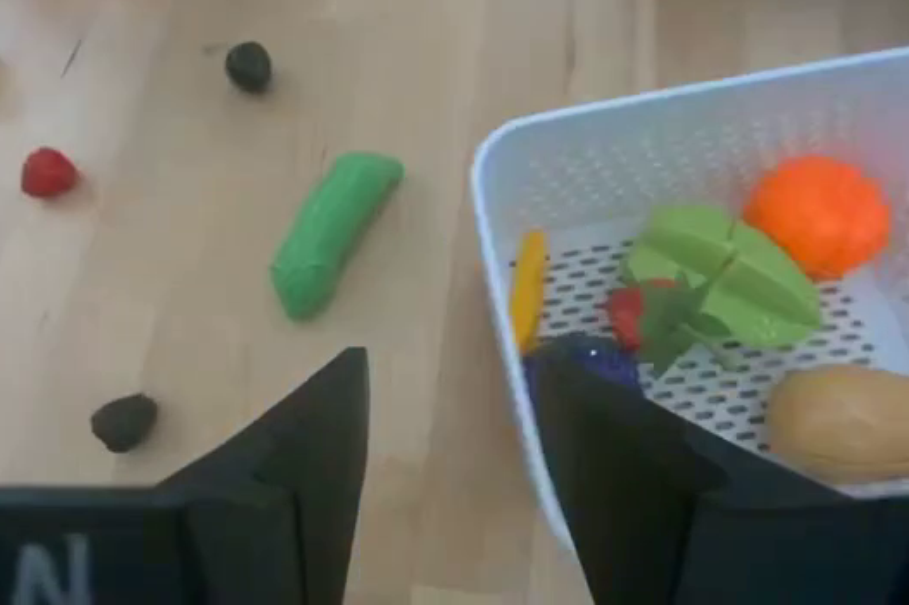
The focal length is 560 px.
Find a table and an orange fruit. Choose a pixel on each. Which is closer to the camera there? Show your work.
Table: pixel (185, 157), depth: about 30.1 cm
Orange fruit: pixel (816, 216), depth: about 22.1 cm
Compare the depths: 22.1 < 30.1
Closer: orange fruit
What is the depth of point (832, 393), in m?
0.213
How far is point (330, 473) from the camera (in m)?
0.079
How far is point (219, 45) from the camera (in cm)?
32.1
